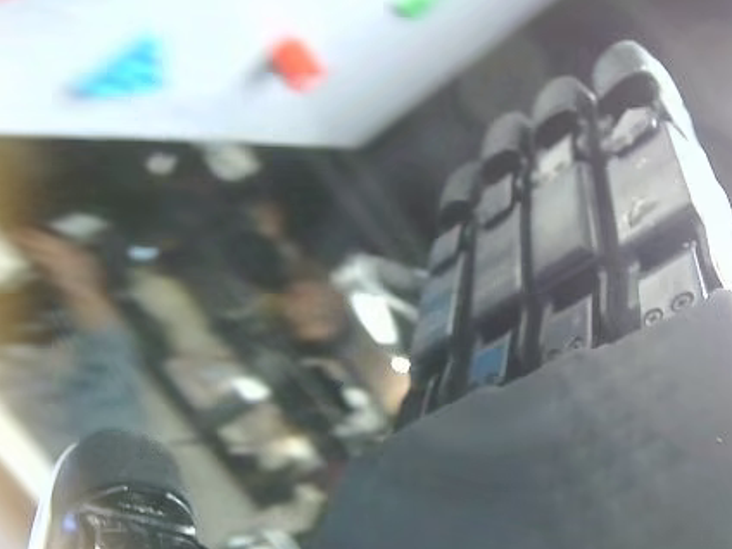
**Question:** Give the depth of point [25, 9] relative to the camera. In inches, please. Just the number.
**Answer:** 11.0

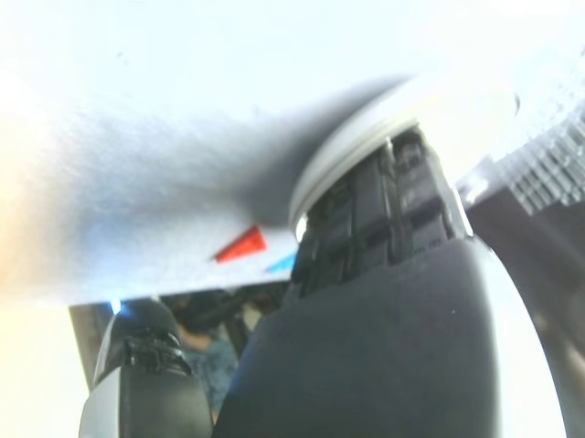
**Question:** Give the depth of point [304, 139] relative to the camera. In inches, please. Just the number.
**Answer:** 7.2

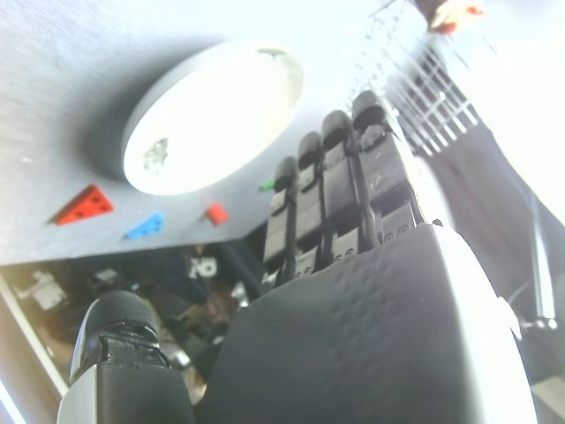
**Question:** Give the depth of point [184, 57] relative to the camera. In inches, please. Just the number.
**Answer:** 8.1

